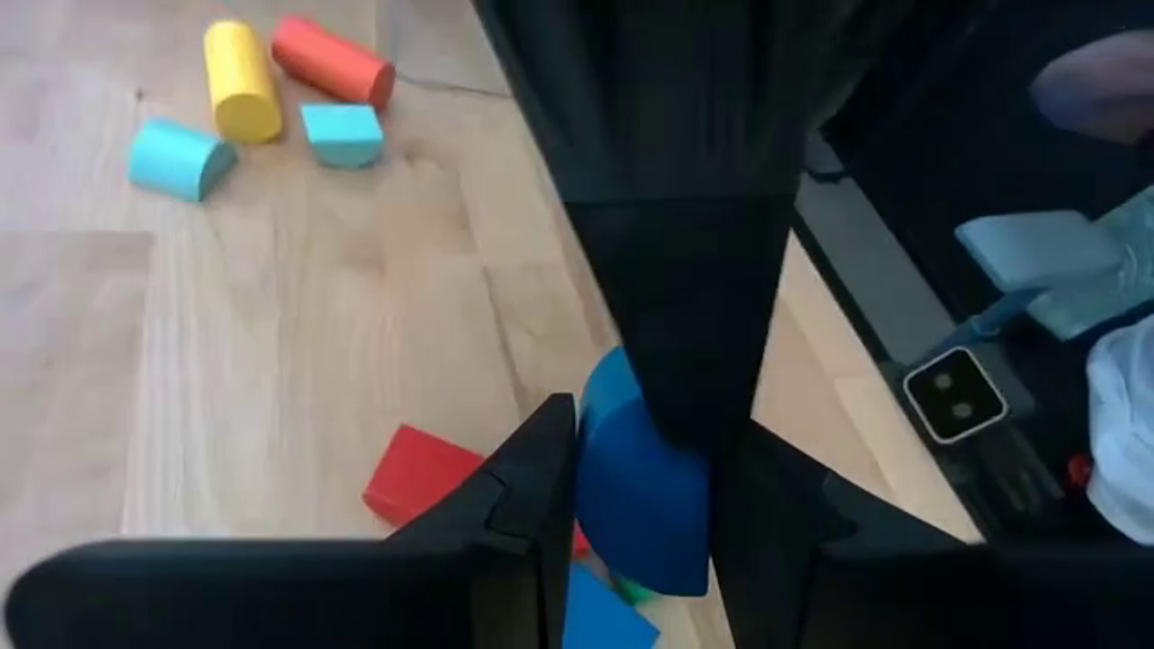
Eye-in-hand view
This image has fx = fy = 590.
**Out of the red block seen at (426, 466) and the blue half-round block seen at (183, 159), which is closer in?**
red block

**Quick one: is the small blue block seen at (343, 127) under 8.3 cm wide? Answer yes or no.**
yes

